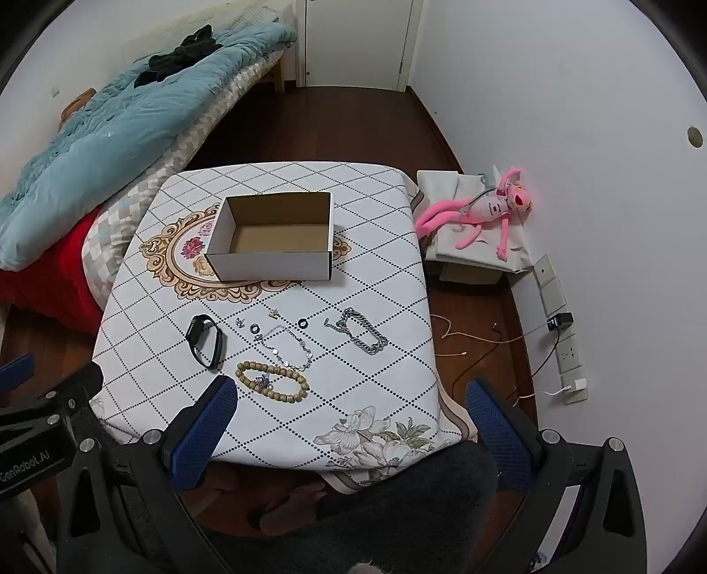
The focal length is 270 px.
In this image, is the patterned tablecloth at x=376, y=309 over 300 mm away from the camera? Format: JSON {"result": true}
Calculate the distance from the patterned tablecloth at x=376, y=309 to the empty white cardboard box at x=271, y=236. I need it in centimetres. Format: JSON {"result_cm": 21.1}
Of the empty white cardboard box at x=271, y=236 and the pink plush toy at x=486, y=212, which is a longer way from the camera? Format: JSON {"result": "pink plush toy"}
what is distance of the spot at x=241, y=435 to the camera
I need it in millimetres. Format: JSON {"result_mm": 294}
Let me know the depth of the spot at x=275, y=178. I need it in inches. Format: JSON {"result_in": 19.9}
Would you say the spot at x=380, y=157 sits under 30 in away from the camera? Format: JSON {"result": false}
